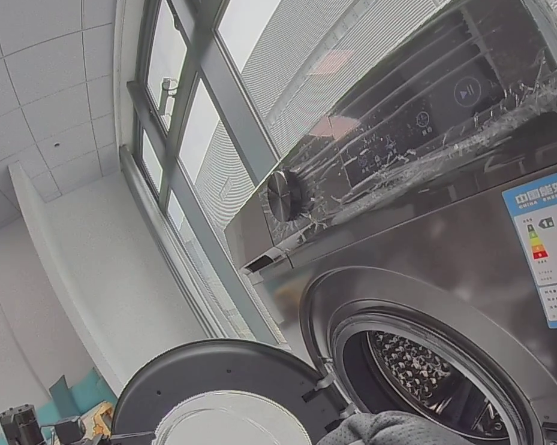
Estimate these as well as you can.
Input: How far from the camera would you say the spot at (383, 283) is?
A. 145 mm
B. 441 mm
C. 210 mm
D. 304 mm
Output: D
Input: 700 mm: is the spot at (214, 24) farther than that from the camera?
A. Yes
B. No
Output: A
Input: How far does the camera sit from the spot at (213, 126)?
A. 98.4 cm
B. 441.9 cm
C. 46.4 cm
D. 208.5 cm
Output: D
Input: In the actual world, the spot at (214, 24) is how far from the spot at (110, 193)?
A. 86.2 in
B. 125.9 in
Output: B
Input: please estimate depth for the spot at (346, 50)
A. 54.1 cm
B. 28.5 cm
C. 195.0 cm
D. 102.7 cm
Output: D
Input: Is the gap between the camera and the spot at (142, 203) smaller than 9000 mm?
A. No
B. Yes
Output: B
